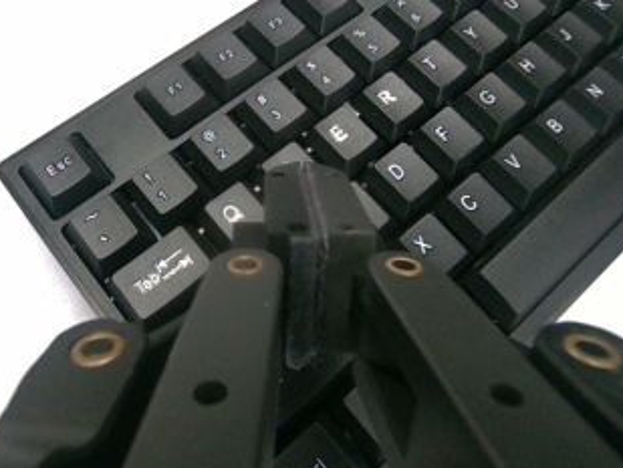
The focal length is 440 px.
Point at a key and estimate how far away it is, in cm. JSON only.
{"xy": [63, 174], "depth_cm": 11.4}
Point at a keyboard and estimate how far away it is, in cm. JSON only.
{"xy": [496, 113], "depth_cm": 12.4}
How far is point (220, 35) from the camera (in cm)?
13.0
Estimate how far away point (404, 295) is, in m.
0.07
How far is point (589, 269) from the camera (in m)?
0.12
